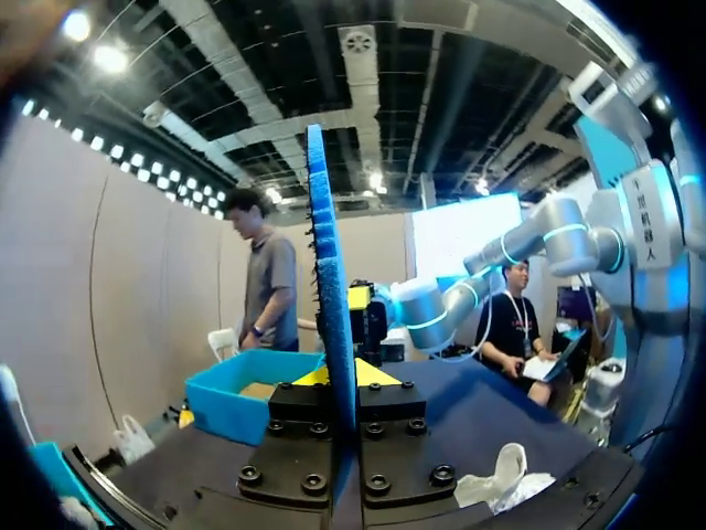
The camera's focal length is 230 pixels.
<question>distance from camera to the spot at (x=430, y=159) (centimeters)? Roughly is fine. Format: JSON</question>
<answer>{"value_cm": 503}</answer>
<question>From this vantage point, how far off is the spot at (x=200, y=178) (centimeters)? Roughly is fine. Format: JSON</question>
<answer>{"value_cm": 489}</answer>
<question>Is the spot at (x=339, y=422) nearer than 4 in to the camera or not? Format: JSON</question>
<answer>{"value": true}</answer>
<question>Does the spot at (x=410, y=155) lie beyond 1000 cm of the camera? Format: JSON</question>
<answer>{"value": false}</answer>
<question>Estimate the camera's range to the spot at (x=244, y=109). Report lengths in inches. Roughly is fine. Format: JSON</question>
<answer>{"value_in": 132}</answer>
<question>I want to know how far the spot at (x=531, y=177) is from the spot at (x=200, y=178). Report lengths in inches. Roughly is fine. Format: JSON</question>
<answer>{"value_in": 349}</answer>
